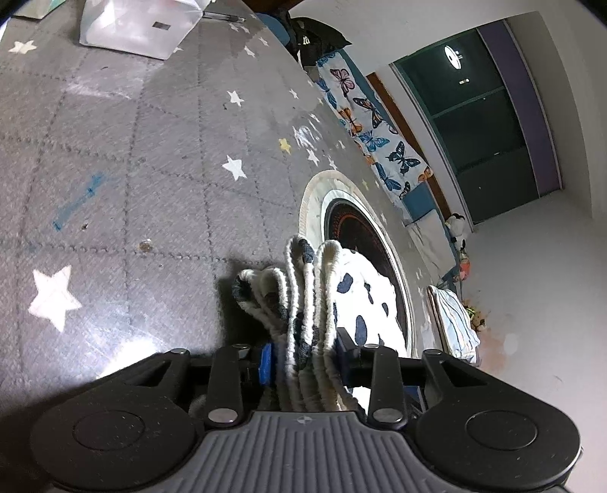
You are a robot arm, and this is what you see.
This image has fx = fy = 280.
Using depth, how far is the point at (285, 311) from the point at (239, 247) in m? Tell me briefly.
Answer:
Looks like 0.07 m.
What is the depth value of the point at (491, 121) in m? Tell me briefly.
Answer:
Depth: 2.16 m.
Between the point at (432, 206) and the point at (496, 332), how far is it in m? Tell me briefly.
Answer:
About 1.19 m, straight-line.
